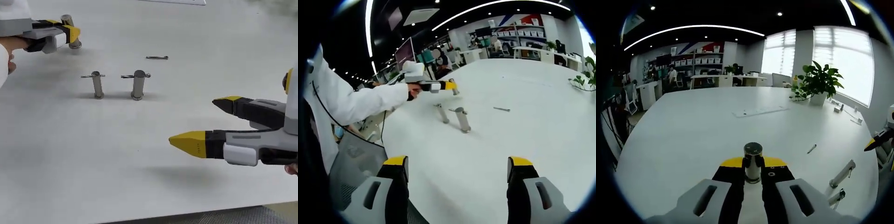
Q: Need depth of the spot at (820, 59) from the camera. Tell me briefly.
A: 176.5cm or so.
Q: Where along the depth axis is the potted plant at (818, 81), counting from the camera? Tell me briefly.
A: Looks like 61.2cm.
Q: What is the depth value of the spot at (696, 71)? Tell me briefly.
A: Depth: 411.3cm.
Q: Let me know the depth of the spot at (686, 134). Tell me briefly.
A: 23.8cm or so.
